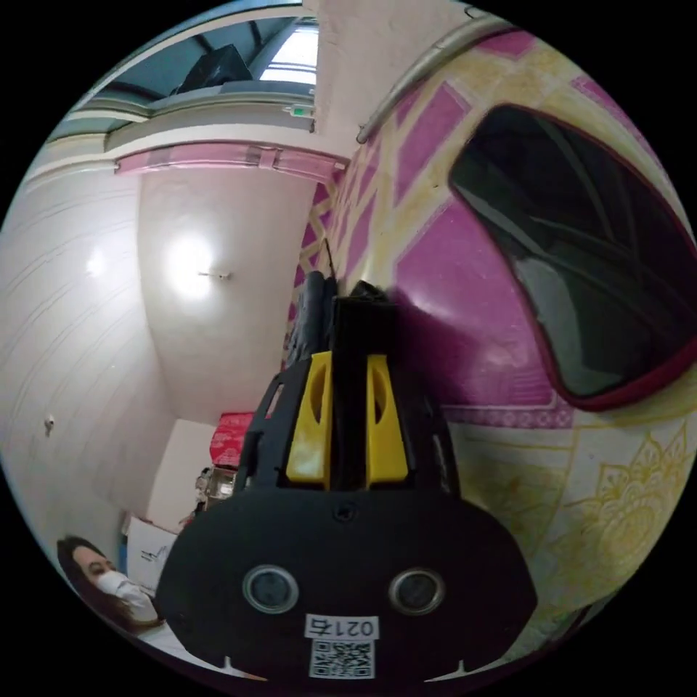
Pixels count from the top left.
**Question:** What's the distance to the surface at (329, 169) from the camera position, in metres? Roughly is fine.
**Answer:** 1.35 metres

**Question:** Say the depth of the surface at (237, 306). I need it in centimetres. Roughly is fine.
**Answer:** 225 centimetres

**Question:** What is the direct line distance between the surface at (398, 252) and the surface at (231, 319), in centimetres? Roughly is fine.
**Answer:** 260 centimetres

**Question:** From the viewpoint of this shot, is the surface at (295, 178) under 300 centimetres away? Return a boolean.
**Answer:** true

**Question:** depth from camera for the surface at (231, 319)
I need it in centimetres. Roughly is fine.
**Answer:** 234 centimetres

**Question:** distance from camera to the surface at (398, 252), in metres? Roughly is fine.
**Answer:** 0.29 metres

